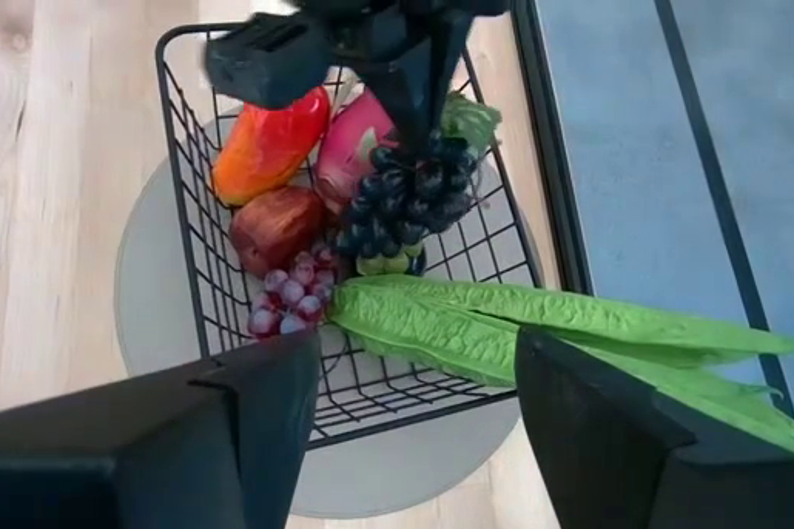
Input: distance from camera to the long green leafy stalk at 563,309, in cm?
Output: 30.3
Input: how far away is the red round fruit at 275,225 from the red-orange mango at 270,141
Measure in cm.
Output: 6.3
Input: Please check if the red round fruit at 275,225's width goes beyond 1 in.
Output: yes
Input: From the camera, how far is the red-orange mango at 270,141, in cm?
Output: 36.7
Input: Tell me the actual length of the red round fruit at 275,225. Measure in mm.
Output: 75
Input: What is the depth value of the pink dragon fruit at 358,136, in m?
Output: 0.361
